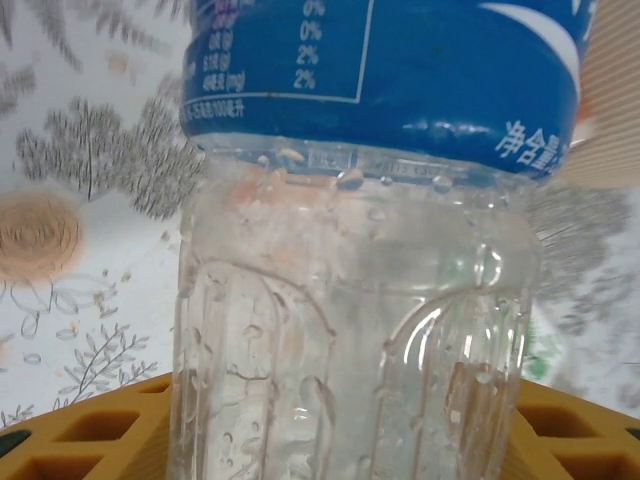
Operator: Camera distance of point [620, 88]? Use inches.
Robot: 9
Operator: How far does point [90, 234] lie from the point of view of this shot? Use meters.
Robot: 0.18
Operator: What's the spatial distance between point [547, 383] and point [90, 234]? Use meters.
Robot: 0.25
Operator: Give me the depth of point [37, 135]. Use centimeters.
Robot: 18
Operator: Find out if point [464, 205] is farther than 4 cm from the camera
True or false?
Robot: true
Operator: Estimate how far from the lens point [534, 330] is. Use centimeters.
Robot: 22
